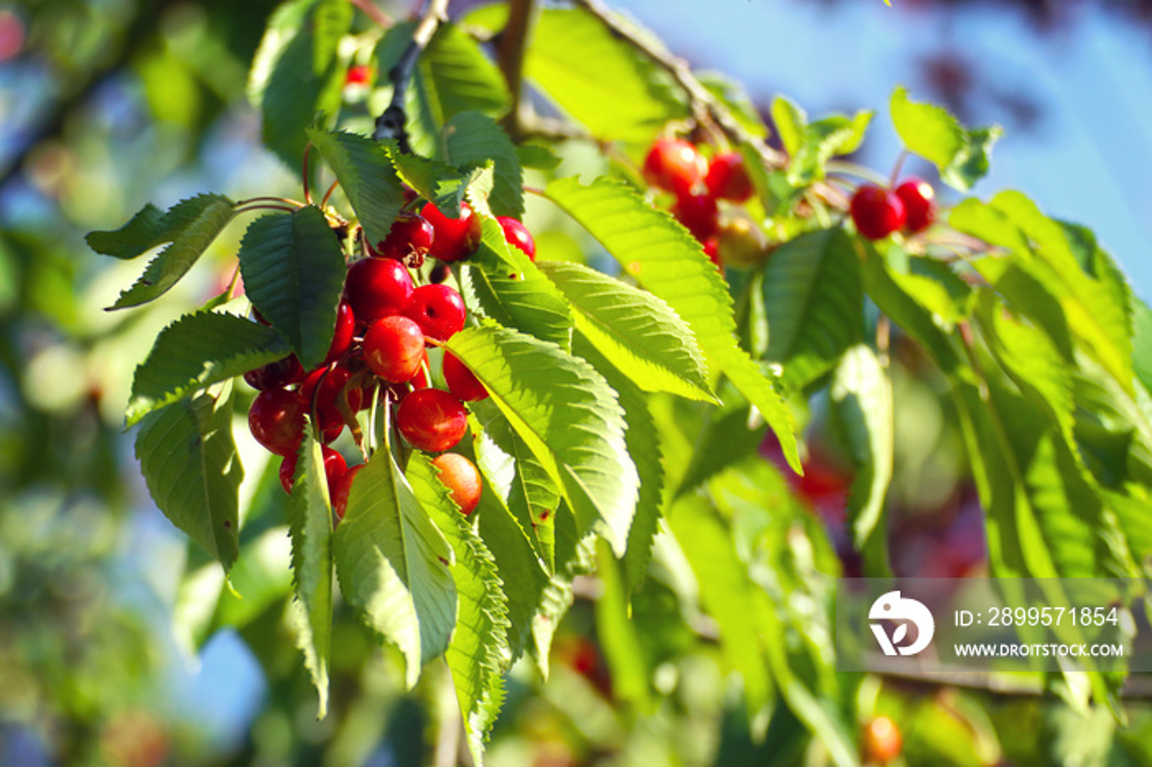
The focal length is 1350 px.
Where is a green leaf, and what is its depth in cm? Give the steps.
Pixel: (471, 611)
Edge pixels: (422, 453), (481, 762)
Apparent span = sqrt((481 - 422)^2 + (762 - 453)^2) = 315 px
Physical span: about 8.3 cm
Distance = focal length * physical span / apparent span = 1350 * 8.3 / 315 = 35.6 cm
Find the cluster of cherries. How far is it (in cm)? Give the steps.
Pixel: (385, 359)
Edge pixels: (290, 491), (471, 211)
Apparent span = sqrt((471 - 290)^2 + (491 - 211)^2) = 333 px
Physical span: about 9.3 cm
Distance = focal length * physical span / apparent span = 1350 * 9.3 / 333 = 37.7 cm
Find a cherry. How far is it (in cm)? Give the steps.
Pixel: (432, 420)
Edge pixels: (397, 412), (466, 428)
Apparent span = sqrt((466 - 397)^2 + (428 - 412)^2) = 71 px
Physical span: about 1.9 cm
Distance = focal length * physical span / apparent span = 1350 * 1.9 / 71 = 36.1 cm
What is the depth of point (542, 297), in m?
0.378
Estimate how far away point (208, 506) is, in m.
0.379
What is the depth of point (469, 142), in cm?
43.7
